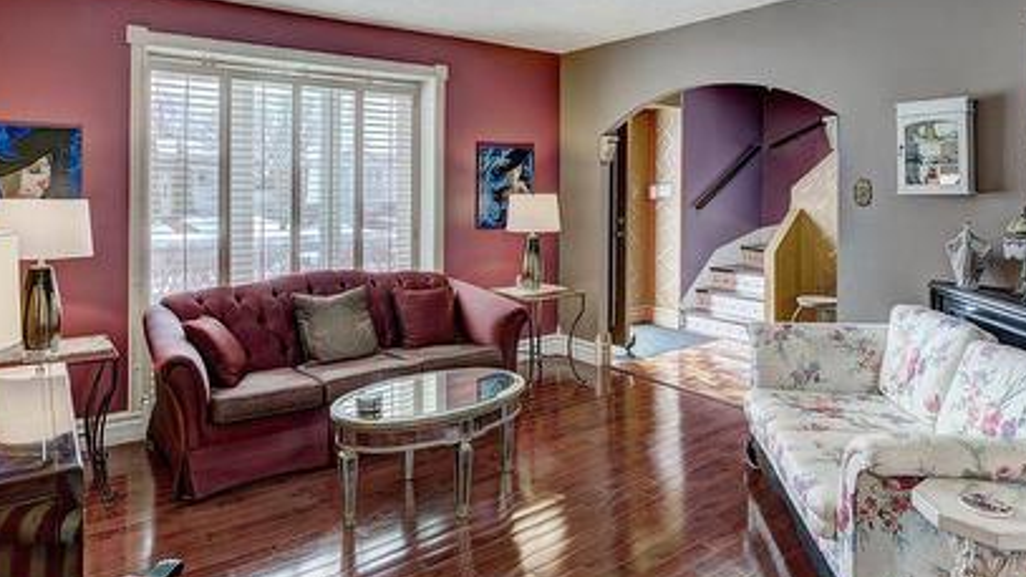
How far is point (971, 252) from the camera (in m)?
3.371
